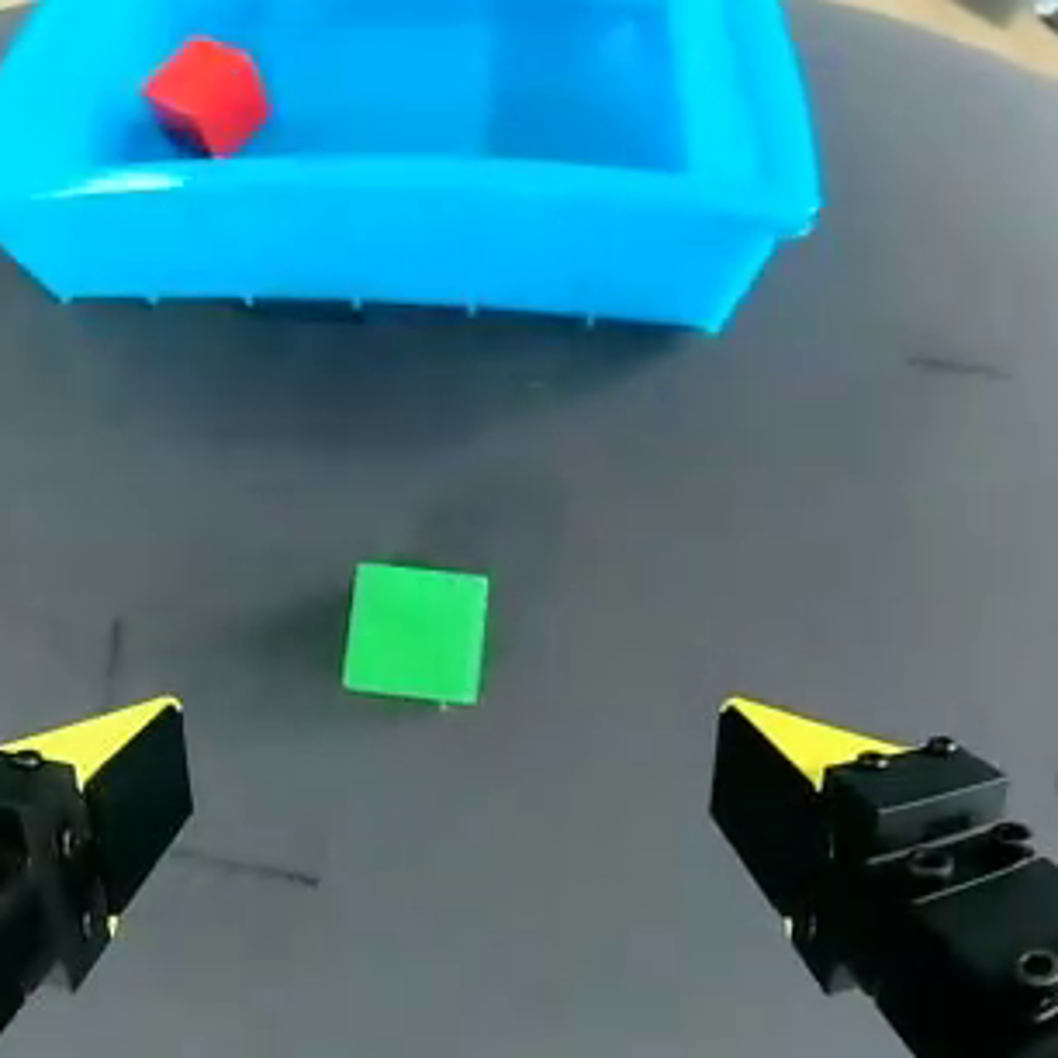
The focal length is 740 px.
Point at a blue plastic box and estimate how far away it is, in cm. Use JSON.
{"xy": [413, 226], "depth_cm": 16.9}
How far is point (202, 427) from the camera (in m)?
0.207
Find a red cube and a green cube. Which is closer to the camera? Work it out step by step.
Red cube: pixel (209, 95), depth ≈ 20.6 cm
Green cube: pixel (420, 630), depth ≈ 16.2 cm
Comparison: 16.2 < 20.6
Closer: green cube
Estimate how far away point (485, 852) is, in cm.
17.2
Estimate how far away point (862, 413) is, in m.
0.202
